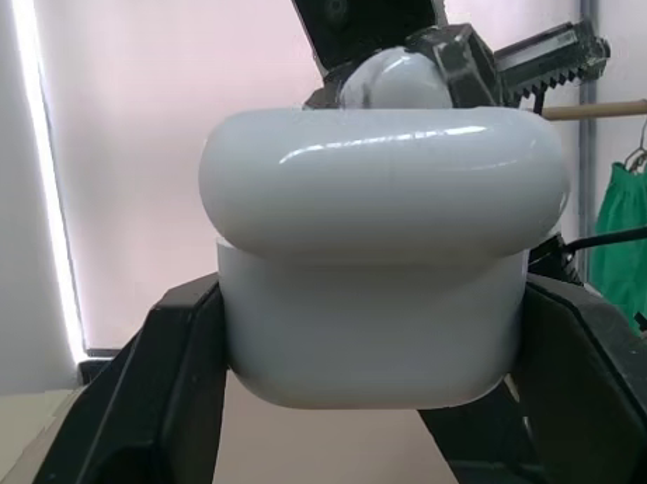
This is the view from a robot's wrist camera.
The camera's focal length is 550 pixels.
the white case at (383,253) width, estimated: 0.048 m
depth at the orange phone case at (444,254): Not in frame
